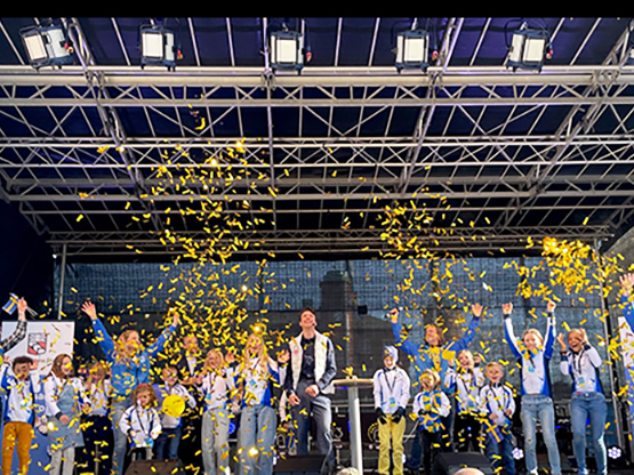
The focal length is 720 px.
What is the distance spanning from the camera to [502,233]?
1510 cm

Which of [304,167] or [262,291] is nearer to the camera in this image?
[304,167]

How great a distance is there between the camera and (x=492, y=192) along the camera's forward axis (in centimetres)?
1225

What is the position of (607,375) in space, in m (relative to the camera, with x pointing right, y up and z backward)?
(5.96, -2.83, -14.72)

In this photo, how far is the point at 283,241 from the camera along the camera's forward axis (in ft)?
47.3

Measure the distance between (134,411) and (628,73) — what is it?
710 cm

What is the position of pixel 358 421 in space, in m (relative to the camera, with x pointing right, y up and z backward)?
(0.39, -1.76, -6.81)

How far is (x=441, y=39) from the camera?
329 inches

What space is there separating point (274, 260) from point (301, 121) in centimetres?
596

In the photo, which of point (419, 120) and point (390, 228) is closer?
point (419, 120)

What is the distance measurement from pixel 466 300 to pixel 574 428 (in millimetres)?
7581

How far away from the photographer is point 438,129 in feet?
34.8

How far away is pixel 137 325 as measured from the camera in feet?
47.9

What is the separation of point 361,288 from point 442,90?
20.5ft

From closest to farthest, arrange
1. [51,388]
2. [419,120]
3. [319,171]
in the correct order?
1. [51,388]
2. [419,120]
3. [319,171]

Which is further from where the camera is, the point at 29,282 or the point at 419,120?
the point at 29,282

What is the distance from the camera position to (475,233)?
14696mm

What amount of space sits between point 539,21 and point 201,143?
16.1 ft

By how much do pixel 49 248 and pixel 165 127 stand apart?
5.30 m

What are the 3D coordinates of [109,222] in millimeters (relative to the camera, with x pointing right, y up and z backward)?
(-4034, 299, -13846)

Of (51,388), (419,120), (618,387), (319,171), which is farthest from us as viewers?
(618,387)

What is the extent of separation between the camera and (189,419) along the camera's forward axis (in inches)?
349

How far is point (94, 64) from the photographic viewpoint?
841 cm
